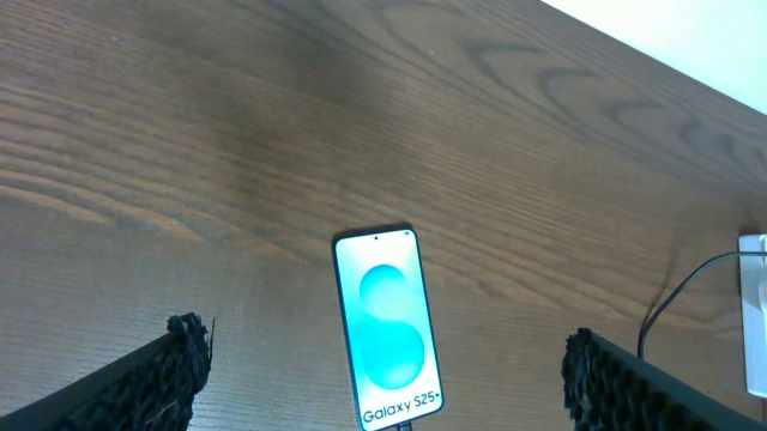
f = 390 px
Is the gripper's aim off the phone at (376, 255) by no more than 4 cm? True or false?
False

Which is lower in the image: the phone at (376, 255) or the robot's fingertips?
The robot's fingertips

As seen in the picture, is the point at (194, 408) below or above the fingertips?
Below

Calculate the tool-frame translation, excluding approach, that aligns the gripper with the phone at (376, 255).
0.8 cm left, 10.1 cm down

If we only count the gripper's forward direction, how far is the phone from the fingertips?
Around 20.7 cm

